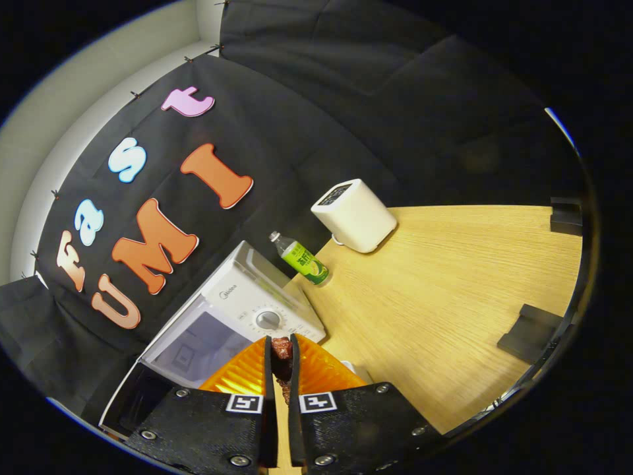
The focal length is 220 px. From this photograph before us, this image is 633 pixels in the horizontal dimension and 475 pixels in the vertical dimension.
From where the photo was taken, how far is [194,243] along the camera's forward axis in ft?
2.237

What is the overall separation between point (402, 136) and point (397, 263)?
0.574m

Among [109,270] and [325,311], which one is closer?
[325,311]

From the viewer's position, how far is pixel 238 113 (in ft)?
2.269

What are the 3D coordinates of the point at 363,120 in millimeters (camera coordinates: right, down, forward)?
(208, -517, 702)

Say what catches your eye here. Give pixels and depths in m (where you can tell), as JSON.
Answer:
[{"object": "green bottle", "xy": [303, 258], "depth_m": 0.503}, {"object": "white toaster", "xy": [354, 214], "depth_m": 0.433}, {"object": "microwave", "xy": [257, 307], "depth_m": 0.303}, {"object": "door", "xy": [128, 402]}]

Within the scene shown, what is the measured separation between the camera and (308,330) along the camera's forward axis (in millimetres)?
330

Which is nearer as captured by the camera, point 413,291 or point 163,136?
point 413,291

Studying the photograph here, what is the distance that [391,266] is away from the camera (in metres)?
0.397

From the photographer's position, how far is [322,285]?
53.1 centimetres

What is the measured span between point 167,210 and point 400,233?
780 millimetres

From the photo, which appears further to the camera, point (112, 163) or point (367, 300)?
point (112, 163)

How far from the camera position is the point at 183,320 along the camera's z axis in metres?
0.297

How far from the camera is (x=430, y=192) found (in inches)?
30.65

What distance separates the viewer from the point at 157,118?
592 mm

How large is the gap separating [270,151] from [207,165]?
9.90 inches

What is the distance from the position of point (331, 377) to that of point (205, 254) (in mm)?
742

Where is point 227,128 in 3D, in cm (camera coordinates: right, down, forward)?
(-33.2, -50.5, 68.7)
